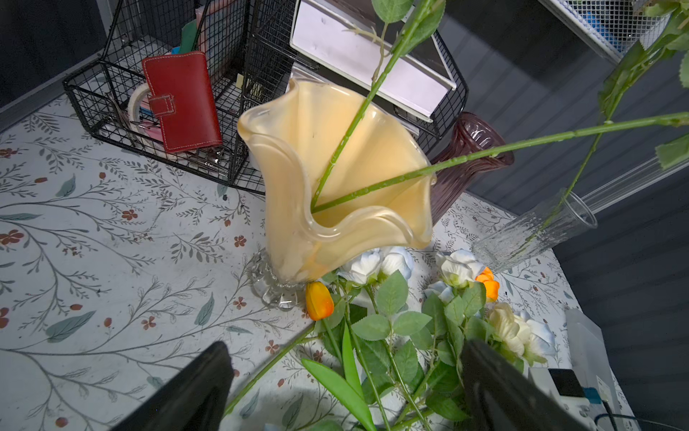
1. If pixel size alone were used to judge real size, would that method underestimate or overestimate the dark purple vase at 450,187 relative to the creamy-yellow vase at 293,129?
underestimate
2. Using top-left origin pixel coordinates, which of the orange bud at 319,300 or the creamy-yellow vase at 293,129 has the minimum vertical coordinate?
the creamy-yellow vase
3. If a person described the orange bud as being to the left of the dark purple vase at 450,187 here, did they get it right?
yes
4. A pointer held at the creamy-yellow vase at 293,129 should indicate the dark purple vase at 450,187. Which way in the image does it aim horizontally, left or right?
right
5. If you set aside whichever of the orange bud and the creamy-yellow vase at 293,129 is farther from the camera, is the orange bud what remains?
no
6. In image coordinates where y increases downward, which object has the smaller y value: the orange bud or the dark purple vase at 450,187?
the dark purple vase
